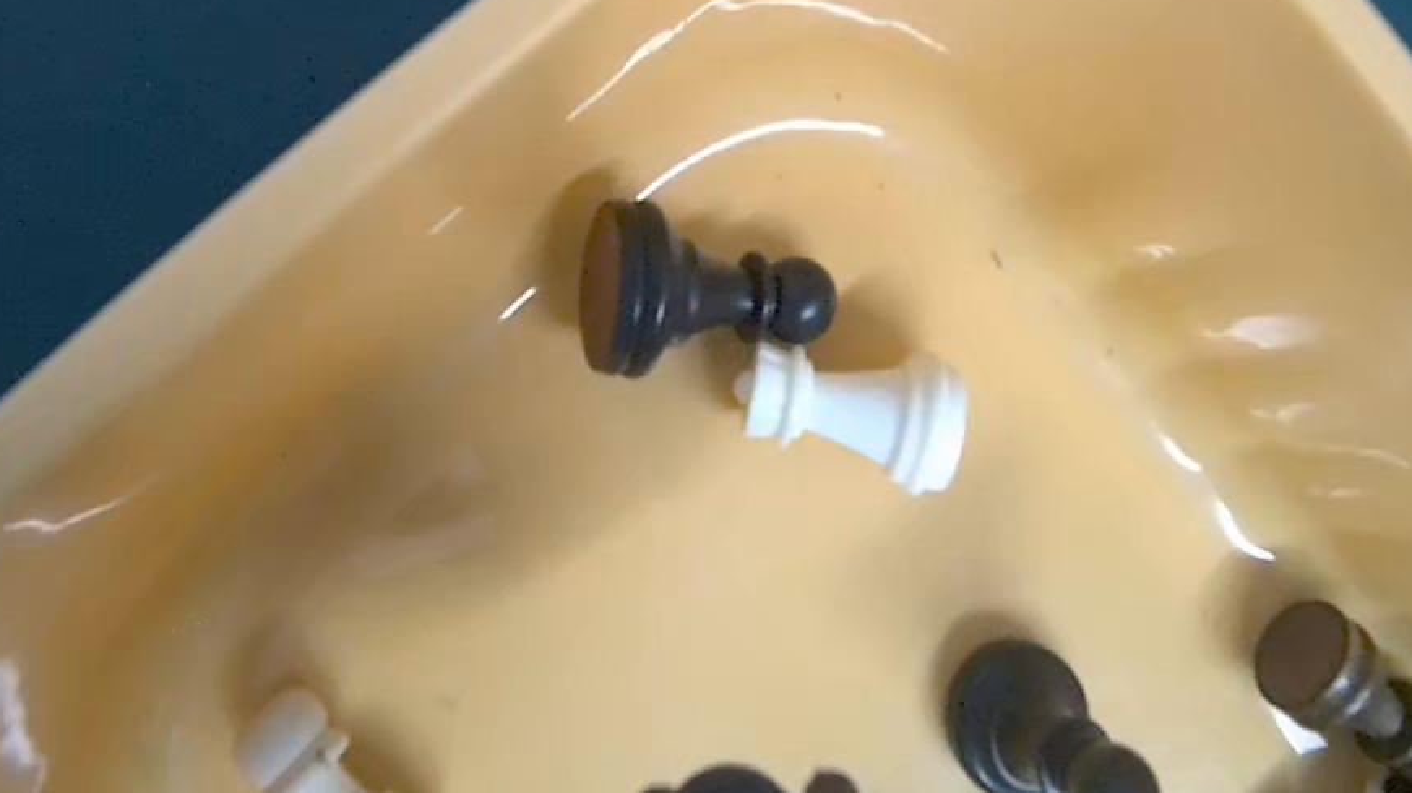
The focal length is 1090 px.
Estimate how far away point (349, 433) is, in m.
0.138
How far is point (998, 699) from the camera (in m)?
0.144
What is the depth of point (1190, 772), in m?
0.153
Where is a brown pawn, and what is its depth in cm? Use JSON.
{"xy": [1325, 683], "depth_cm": 15.0}
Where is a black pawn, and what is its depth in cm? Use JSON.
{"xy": [653, 291], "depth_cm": 13.3}
